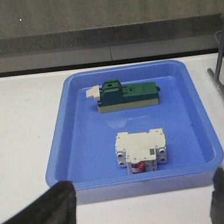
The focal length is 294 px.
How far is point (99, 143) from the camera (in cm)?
50.0
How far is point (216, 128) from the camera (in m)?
0.505
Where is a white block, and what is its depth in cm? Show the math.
Position in the image: (141, 151)
Endpoints: (116, 154), (166, 148)
Span in pixels = √((166 - 116)² + (154 - 148)²) = 50 px
Real span ≈ 7.3 cm
Depth = focal length × real span / span in pixels = 294 × 7.3 / 50 = 42.9 cm
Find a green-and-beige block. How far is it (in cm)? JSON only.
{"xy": [128, 96], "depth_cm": 54.6}
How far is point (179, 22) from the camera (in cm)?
63.5
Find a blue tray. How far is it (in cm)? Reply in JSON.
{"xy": [80, 173], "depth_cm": 45.3}
